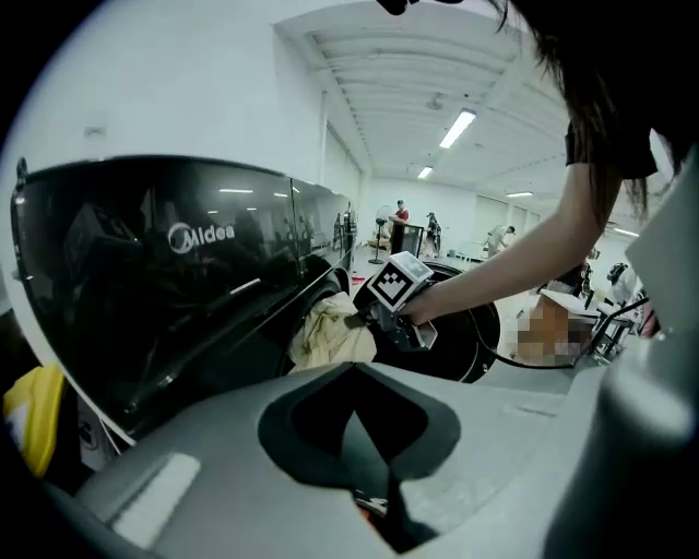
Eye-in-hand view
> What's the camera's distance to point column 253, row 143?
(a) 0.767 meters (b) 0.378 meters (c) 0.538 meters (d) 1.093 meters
(a)
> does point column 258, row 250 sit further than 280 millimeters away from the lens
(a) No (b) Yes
(a)
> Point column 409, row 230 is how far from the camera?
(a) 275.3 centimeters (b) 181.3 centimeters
(a)
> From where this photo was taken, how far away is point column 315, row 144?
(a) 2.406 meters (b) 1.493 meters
(b)
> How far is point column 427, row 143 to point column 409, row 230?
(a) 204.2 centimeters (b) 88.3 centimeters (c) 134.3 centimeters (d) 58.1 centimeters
(a)
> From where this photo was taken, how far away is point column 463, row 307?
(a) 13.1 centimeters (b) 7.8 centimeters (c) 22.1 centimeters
(c)
